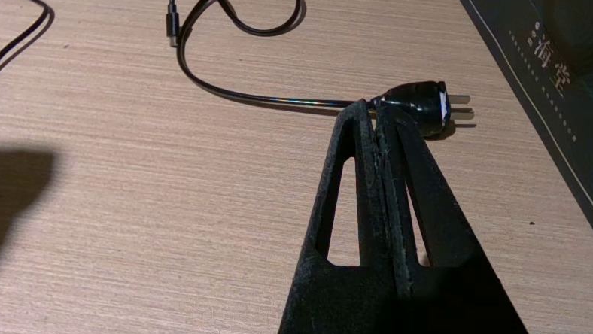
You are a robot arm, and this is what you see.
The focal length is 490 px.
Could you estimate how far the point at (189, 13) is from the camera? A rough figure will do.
35 centimeters
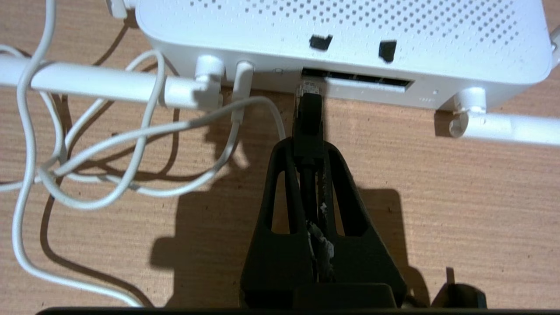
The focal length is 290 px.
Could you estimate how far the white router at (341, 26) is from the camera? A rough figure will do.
13 centimeters
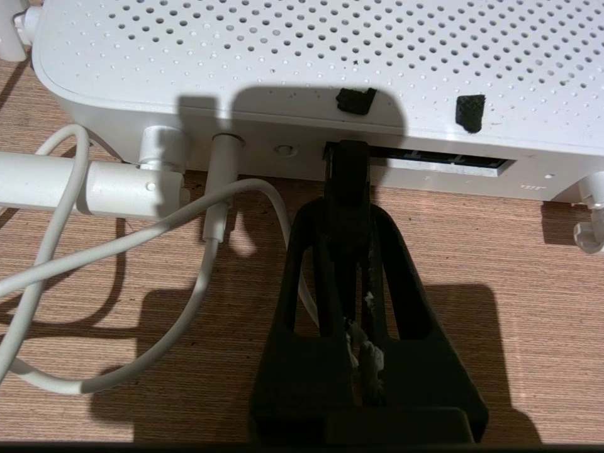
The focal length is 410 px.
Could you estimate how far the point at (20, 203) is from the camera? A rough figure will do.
11 centimeters
